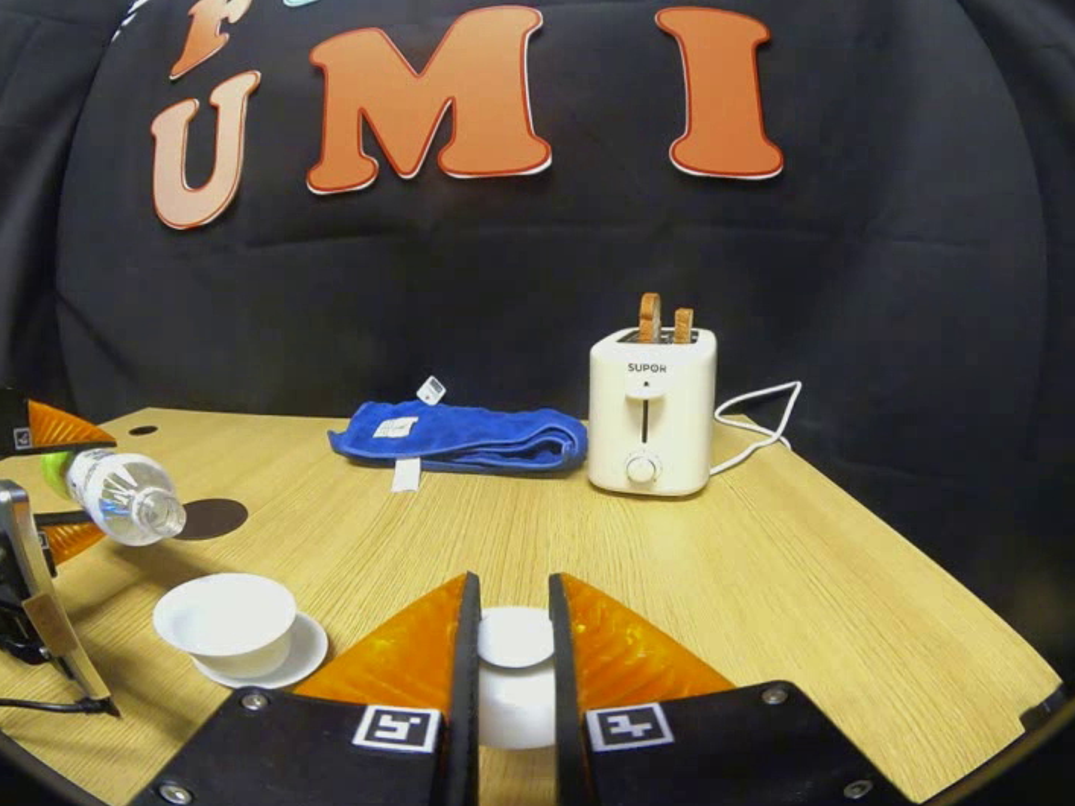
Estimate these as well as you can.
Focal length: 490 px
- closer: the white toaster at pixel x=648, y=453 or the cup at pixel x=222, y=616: cup
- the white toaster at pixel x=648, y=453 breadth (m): 0.117
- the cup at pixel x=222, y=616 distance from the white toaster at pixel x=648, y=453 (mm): 366
